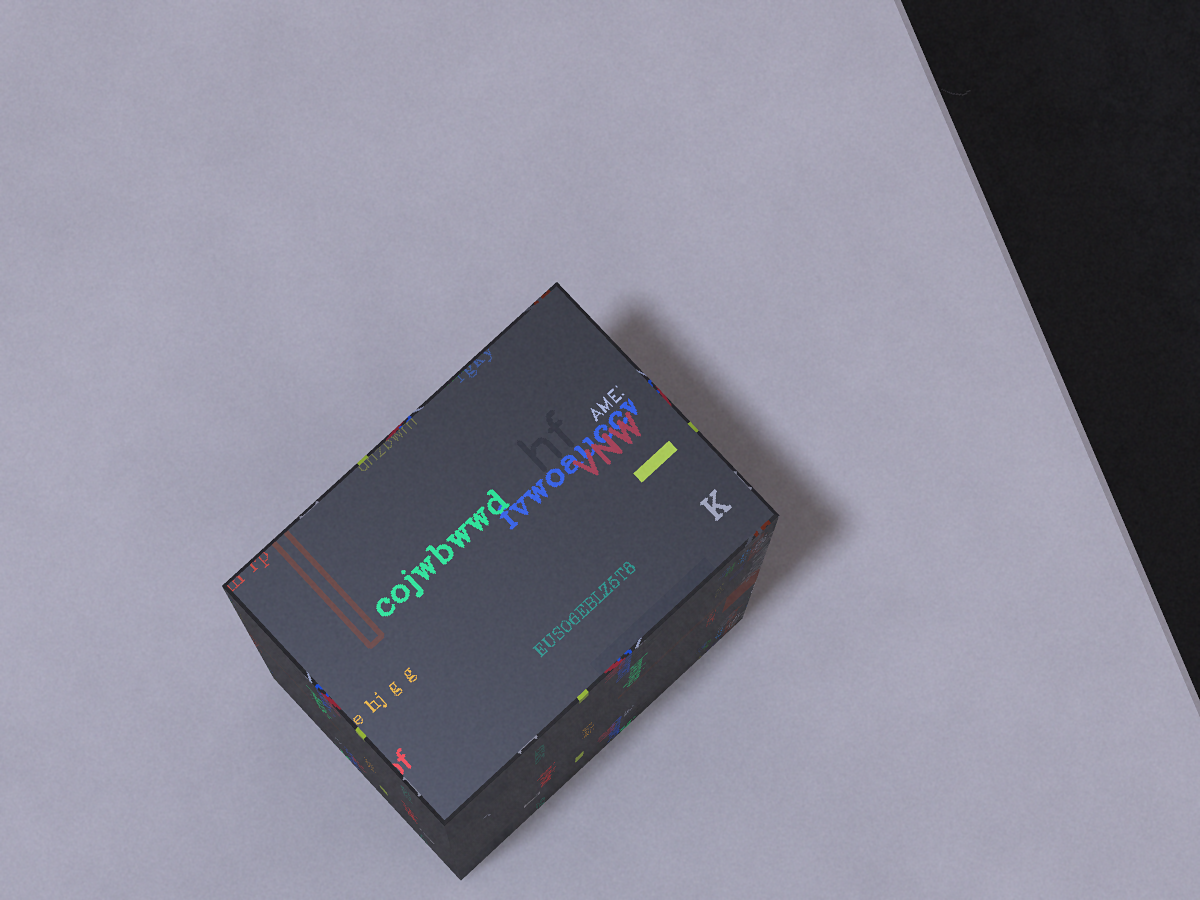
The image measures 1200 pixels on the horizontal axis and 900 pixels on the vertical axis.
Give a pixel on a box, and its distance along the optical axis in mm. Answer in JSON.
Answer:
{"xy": [506, 579], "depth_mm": 792}

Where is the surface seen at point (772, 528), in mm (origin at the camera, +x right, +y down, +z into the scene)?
(36, 16, 808)

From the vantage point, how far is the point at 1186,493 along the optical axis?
5.500ft

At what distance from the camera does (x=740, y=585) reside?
2.830 feet

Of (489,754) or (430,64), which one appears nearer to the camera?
(489,754)

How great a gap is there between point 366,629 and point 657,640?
6.4cm

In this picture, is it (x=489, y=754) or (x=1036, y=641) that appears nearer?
(x=489, y=754)

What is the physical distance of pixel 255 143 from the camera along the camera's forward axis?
96.7cm

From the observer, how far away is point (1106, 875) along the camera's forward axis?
93.7cm

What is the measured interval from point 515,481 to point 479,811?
7.3 centimetres

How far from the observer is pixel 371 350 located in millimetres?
958

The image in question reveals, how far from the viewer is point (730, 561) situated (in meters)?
0.80

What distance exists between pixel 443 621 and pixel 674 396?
0.591 ft

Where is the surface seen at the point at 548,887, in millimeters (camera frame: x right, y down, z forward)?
(-12, 104, 935)

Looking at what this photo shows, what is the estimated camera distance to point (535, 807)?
92.7cm

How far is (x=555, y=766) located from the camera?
87.5cm

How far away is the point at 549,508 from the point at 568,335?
0.118 feet

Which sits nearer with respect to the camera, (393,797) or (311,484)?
(393,797)
